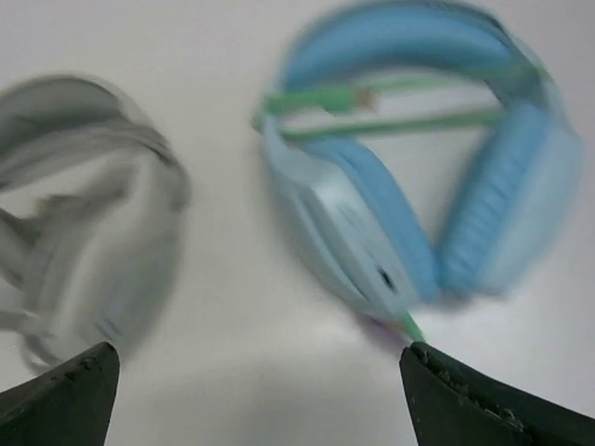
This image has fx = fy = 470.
(1) Calculate the distance from the headphones seen at column 359, row 234 to the padded ear cup seen at column 496, row 179. Answer in a sentence.
Solution: The Euclidean distance from the headphones seen at column 359, row 234 to the padded ear cup seen at column 496, row 179 measures 0.076 m.
(2) how wide would u say the padded ear cup seen at column 496, row 179 is
Answer in a sentence.
Solution: Edge to edge, the padded ear cup seen at column 496, row 179 spans 0.028 m.
(3) How long is the padded ear cup seen at column 496, row 179, as best you can tell? Answer in a sentence.
Solution: End to end, the padded ear cup seen at column 496, row 179 spans about 0.111 m.
